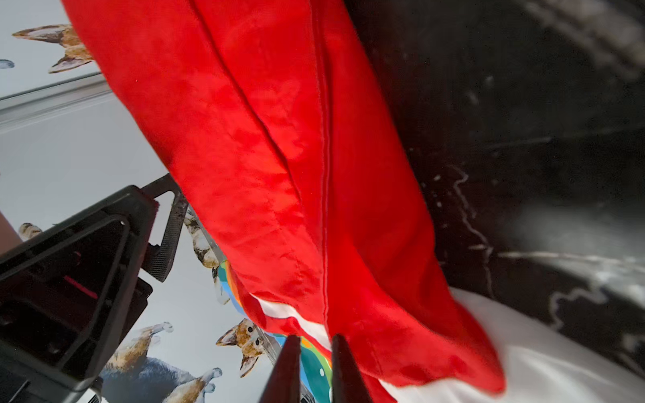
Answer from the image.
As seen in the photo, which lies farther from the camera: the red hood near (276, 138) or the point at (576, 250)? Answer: the red hood near (276, 138)
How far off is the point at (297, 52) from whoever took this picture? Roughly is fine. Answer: approx. 7 cm
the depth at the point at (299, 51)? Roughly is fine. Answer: approx. 7 cm
